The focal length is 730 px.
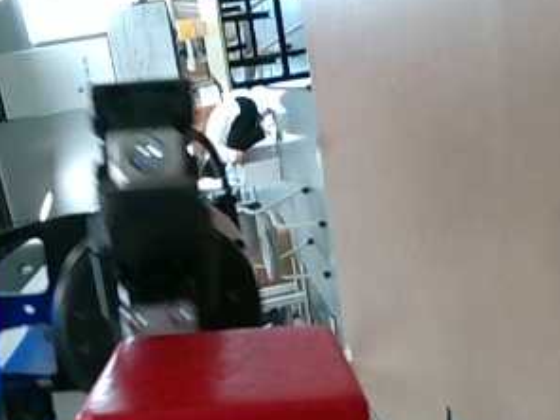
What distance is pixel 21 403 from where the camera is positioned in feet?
0.829

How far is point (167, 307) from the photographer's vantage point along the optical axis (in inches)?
8.14

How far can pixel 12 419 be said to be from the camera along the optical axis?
258 mm

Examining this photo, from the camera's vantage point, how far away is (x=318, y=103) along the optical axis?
133.1cm

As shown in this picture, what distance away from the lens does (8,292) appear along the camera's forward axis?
271mm

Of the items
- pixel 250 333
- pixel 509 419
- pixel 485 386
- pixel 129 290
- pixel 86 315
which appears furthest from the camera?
pixel 485 386

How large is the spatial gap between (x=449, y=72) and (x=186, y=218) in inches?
22.36

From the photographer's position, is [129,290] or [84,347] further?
[84,347]

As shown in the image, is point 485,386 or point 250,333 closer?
point 250,333

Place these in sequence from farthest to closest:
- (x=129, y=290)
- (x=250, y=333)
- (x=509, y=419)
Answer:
(x=509, y=419), (x=129, y=290), (x=250, y=333)

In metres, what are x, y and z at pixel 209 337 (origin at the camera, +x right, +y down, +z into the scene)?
(-0.015, 0.028, 0.159)

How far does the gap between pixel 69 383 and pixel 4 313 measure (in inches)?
1.41

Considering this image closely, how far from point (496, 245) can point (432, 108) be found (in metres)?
0.174

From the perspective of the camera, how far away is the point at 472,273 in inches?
30.19

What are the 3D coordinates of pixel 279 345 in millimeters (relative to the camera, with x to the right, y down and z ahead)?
(0, 28, 153)

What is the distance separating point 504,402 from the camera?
2.456ft

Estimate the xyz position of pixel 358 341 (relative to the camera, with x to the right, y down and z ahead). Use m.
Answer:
(0.150, 0.251, 1.400)

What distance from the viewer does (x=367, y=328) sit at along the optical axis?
1.288 metres

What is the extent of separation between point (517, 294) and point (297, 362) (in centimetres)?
57.0

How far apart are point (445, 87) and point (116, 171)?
589 mm

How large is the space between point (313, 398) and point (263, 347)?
27 mm

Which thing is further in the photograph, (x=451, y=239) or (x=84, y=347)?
(x=451, y=239)

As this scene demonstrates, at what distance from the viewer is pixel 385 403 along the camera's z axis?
1268 mm
